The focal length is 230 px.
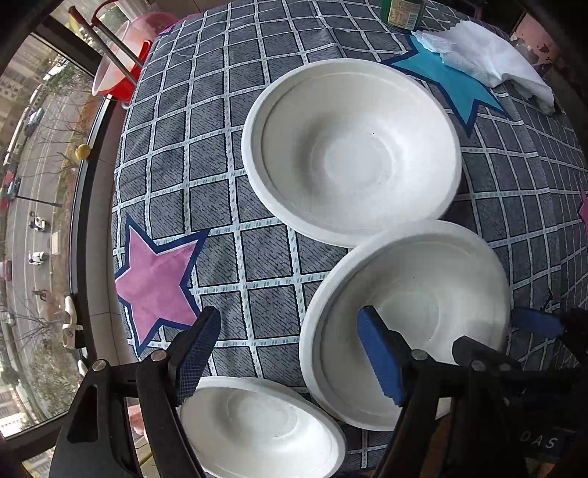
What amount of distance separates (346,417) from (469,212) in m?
0.190

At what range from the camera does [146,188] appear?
0.607ft

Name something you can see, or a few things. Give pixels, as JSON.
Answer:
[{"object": "high window", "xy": [33, 205]}]

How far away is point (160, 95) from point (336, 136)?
0.220 meters

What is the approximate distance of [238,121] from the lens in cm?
17.9

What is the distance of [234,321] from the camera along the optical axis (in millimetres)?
169

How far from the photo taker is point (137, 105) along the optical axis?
7.73 inches

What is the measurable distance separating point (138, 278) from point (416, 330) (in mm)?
245

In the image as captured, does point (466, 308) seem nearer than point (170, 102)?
Yes

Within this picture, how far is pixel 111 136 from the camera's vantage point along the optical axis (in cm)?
88.1

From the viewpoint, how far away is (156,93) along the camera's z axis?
0.640 ft

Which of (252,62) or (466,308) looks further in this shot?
(252,62)

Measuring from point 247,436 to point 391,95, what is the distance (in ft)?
1.064

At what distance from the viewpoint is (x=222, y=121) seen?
181 mm

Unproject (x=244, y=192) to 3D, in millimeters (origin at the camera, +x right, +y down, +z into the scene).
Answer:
(-36, -44, 173)

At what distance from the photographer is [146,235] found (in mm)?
183

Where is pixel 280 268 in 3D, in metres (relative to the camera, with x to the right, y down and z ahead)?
(-0.007, 0.015, 0.167)
